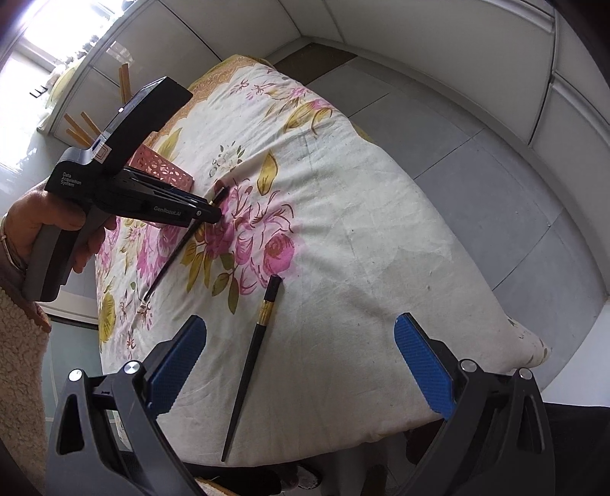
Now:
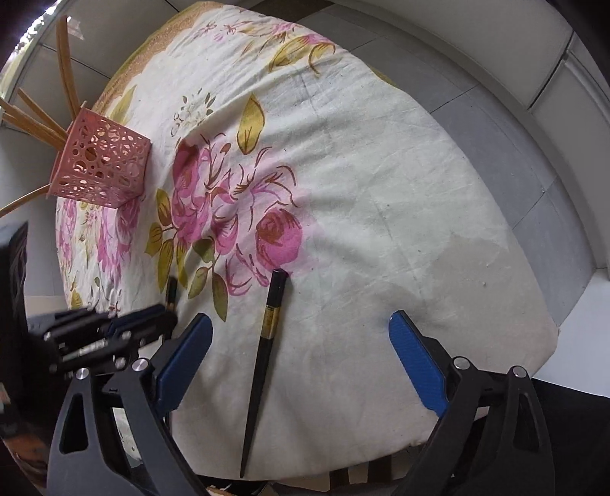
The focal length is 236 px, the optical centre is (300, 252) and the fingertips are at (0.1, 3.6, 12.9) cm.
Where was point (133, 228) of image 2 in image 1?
[172, 244]
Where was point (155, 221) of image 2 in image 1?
[191, 239]
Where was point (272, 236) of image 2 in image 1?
[274, 253]
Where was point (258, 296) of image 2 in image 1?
[259, 295]
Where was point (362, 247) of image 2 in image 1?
[332, 260]
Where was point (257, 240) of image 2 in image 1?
[265, 255]
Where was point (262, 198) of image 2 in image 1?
[270, 227]
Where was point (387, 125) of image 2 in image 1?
[359, 173]
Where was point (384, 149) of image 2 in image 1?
[354, 191]
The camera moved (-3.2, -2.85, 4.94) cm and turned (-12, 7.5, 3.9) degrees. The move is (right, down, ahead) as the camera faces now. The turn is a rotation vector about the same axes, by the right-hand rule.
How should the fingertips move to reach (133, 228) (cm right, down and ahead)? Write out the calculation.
In image 1: (172, 244)
Lens distortion: too large to triangulate
Estimated depth ≈ 19.7 cm
Right of the camera ≈ -17.2 cm
Down from the camera ≈ -2.5 cm
Offset = (right, down, depth) - fingertips = (-17.2, -2.5, 19.7) - (0.1, 3.6, 12.9) = (-17.3, -6.1, 6.8) cm
Between the fingers? no
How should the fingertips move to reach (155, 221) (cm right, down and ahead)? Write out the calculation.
In image 1: (191, 239)
Lens distortion: too large to triangulate
Estimated depth ≈ 18.3 cm
Right of the camera ≈ -13.2 cm
Down from the camera ≈ -2.8 cm
Offset = (right, down, depth) - fingertips = (-13.2, -2.8, 18.3) - (0.1, 3.6, 12.9) = (-13.3, -6.4, 5.4) cm
Between the fingers? no
